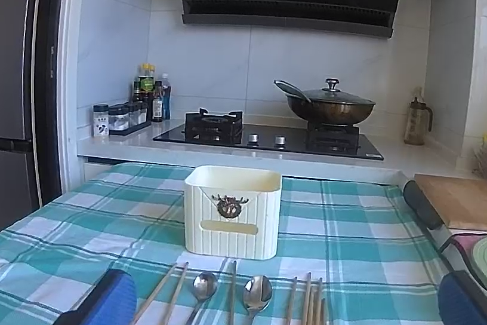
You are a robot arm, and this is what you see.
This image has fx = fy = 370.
For my lab report, what is the width of the cream utensil holder? (Unit: centimetres) Round it.
Answer: Roughly 16 cm
What's the range from the camera to the cream utensil holder? (Unit: centimetres) Round it.
Answer: Roughly 58 cm
which of the wok and the wooden board does the camera see from farther away
Answer: The wok
